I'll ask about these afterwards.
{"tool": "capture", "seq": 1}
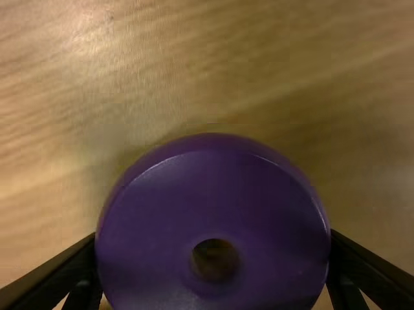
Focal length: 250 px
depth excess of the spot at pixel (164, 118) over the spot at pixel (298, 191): 2.3 centimetres
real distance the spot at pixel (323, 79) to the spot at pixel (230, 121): 3.9 centimetres
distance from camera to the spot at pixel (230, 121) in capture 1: 9.9 centimetres
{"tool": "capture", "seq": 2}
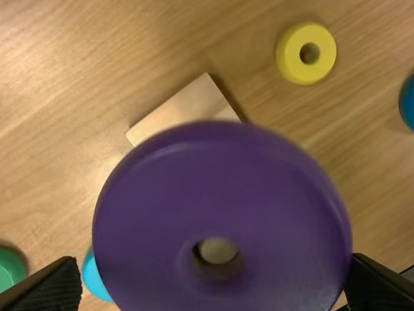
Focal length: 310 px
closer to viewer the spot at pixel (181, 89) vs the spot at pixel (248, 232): The spot at pixel (248, 232)
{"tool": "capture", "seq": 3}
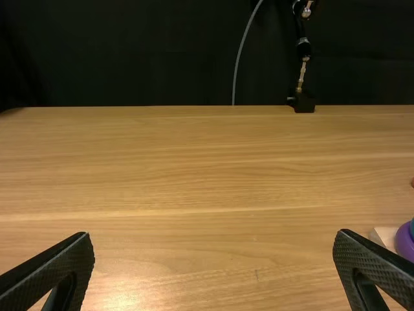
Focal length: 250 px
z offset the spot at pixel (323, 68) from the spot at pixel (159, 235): 43.0 centimetres
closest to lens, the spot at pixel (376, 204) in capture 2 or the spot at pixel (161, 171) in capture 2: The spot at pixel (161, 171) in capture 2
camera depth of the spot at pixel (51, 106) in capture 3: 66.9 centimetres
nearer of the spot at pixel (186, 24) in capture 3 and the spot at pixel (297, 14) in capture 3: The spot at pixel (297, 14) in capture 3
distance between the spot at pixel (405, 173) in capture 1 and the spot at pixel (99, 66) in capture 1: 13.1 centimetres
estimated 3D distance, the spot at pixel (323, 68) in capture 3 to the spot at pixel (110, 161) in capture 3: 62.3 centimetres
